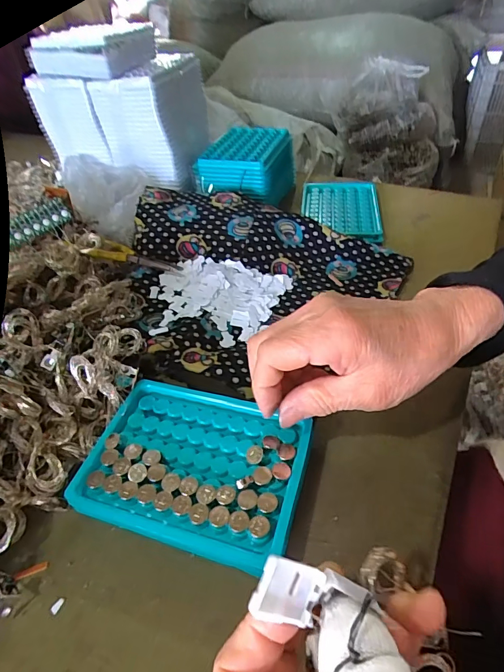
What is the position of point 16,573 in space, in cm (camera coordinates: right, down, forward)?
(-13.6, 13.6, 23.2)

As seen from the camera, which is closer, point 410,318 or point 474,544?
point 410,318

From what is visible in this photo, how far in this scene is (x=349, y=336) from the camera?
0.205 meters

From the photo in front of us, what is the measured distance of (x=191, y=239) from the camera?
426 mm

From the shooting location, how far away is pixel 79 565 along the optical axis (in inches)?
9.21

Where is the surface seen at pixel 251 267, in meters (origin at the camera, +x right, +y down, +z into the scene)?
(-0.001, -0.071, 0.419)

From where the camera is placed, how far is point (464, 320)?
8.93 inches

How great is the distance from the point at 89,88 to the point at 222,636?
0.534m

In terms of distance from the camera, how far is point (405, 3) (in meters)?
2.124

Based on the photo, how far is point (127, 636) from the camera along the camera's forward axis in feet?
0.682

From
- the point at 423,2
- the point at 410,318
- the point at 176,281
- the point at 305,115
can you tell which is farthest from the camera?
the point at 423,2

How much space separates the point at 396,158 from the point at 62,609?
1670 millimetres

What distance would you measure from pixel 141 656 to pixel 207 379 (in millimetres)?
170

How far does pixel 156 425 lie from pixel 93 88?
1.331 feet

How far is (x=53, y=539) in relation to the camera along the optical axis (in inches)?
9.60

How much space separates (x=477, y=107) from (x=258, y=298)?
2.567 m

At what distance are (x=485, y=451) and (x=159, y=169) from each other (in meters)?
0.466

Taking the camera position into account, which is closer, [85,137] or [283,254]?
[283,254]

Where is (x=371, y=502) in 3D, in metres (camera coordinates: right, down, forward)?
(0.074, 0.104, 0.251)

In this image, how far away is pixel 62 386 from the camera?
0.933 ft

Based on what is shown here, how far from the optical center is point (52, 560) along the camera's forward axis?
0.236 m

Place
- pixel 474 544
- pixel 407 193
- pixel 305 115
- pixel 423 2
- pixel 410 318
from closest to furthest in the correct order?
pixel 410 318, pixel 474 544, pixel 407 193, pixel 305 115, pixel 423 2
